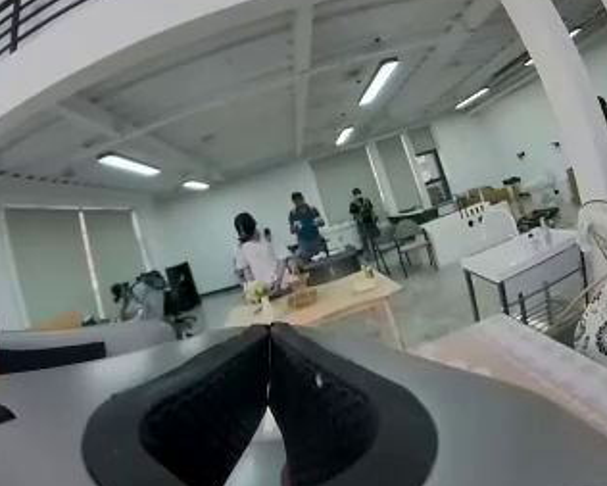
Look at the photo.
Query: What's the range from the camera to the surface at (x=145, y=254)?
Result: 4.55 m.
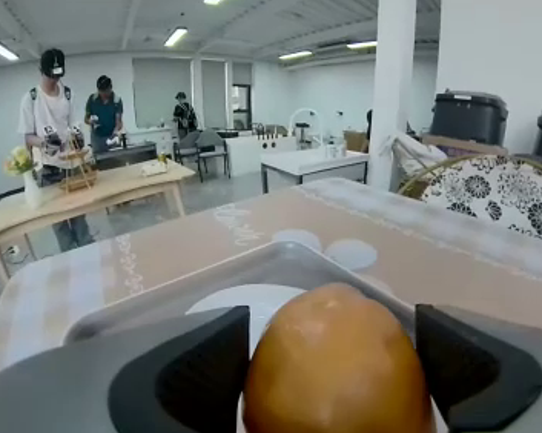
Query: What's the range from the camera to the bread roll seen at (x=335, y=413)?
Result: 0.06 m.
